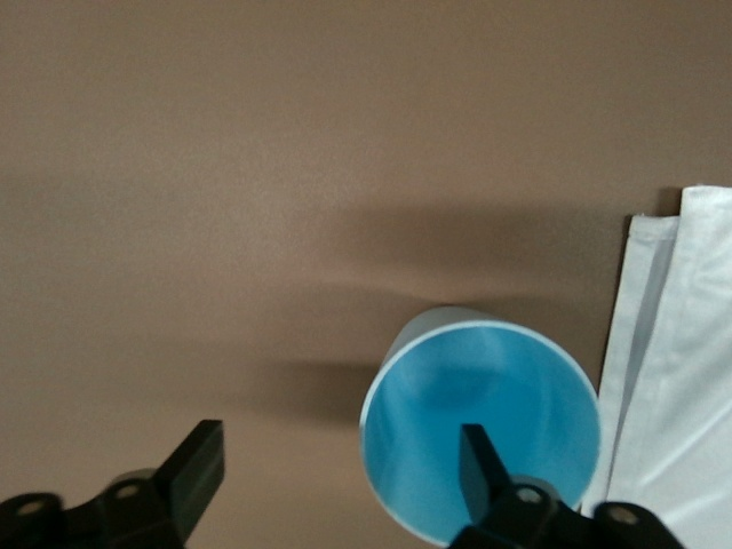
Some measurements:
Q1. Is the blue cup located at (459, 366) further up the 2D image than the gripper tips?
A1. Yes.

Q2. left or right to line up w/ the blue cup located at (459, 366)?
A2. Right, that's it.

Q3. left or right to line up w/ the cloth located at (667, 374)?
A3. Right, that's it.

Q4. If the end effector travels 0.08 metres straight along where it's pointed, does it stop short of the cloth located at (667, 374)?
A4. No

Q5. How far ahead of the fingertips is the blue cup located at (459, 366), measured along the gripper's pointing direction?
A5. It's 0.058 metres.

